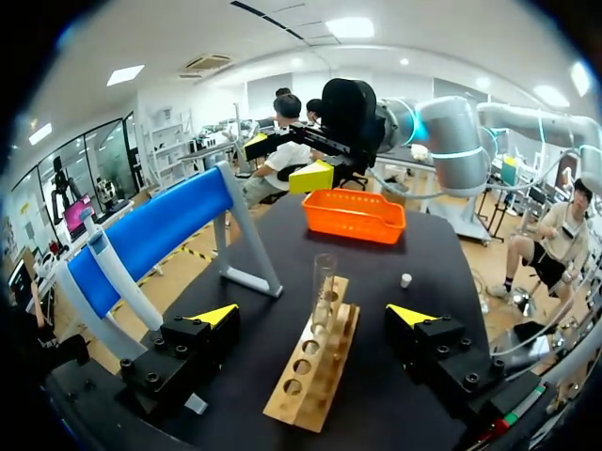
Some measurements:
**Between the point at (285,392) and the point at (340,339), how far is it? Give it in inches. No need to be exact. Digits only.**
5

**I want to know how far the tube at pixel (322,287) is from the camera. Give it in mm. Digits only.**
191

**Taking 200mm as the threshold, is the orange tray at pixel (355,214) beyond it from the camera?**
Yep

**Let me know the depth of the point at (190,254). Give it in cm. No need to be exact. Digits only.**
174

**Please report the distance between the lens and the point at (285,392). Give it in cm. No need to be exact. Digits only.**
17

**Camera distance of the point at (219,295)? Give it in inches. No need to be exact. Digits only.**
16

